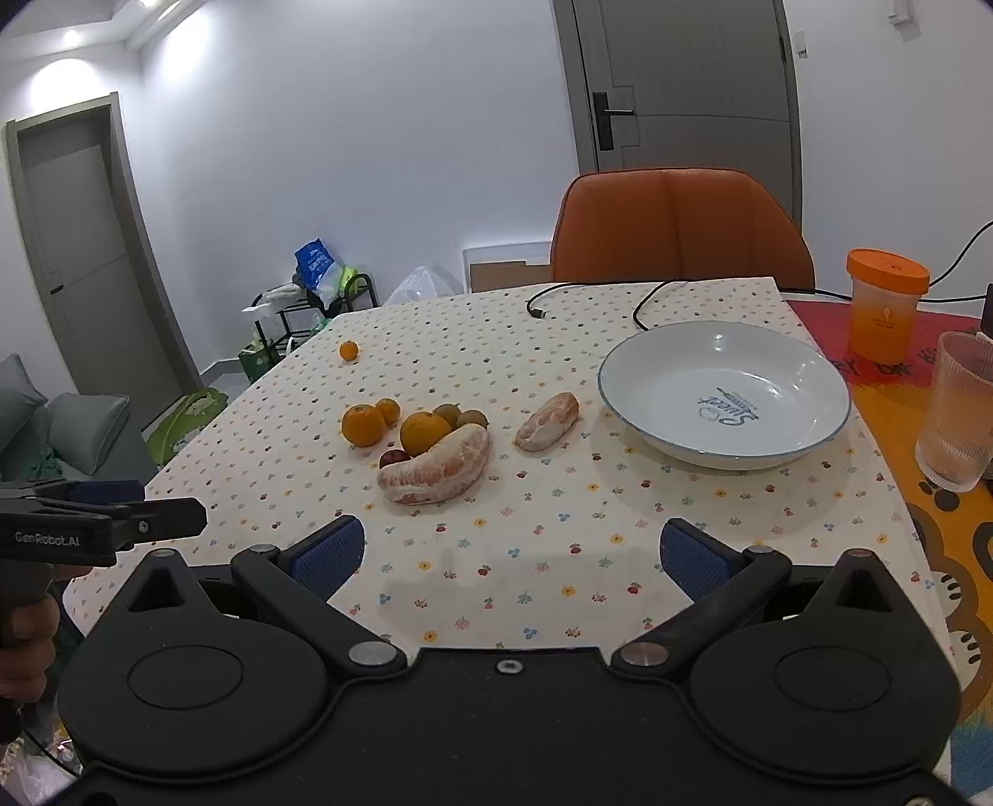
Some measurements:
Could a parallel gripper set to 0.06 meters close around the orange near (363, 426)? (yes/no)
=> Yes.
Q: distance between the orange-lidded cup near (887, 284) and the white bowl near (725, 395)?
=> 0.215 meters.
